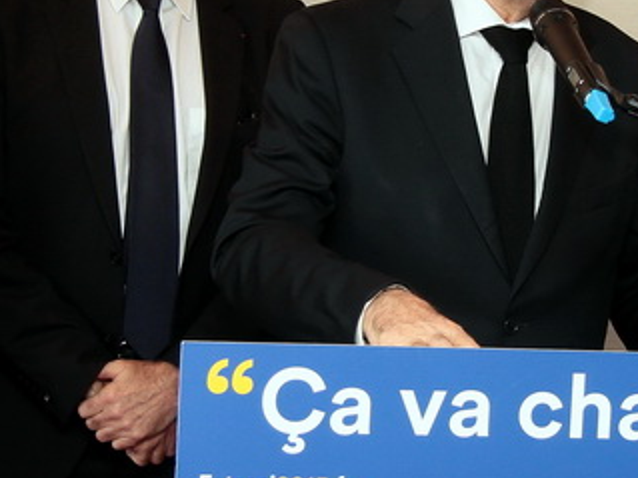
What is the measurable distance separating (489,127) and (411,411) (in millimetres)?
690

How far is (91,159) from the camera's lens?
2951 millimetres

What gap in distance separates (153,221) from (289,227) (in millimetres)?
894

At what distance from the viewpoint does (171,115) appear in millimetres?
3011

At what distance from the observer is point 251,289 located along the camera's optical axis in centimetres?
209

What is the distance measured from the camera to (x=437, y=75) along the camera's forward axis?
7.30 feet

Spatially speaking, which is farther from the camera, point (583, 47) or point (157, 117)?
point (157, 117)

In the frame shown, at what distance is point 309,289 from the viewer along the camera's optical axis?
1.95m

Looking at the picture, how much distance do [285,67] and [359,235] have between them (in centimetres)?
27

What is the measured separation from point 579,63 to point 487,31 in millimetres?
386

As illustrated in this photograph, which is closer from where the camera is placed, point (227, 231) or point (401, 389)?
point (401, 389)

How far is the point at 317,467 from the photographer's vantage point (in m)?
1.64

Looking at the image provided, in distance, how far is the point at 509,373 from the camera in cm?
166

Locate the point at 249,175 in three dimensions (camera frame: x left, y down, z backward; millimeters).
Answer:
(96, -88, -2239)

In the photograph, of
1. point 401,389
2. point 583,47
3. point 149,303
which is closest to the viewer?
point 401,389

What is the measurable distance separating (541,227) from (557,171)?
90 mm

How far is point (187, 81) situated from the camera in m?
3.08

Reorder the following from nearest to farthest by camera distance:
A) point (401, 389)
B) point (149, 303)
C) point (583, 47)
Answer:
1. point (401, 389)
2. point (583, 47)
3. point (149, 303)

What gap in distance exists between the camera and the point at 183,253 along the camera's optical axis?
2978 millimetres

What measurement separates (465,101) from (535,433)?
26.3 inches

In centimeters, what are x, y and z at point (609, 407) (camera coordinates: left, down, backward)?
(-30, 17, -168)

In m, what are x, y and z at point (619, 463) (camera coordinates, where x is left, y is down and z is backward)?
(-0.31, 0.23, -1.69)
